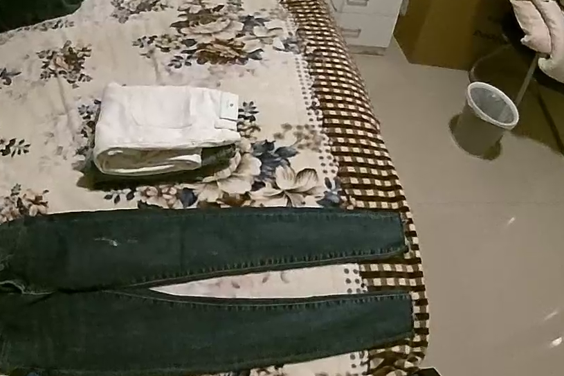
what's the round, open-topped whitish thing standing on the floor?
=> It's a small waste bin.
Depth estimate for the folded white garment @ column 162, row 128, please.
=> ~2.7 feet
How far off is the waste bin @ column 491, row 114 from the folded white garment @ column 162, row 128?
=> ~4.8 feet
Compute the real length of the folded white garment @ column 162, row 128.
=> ~1.0 feet
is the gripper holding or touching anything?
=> Nothing that can be seen, no gripper clearly in view.
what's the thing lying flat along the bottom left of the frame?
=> It's a pair of dark jeans laid out flat.
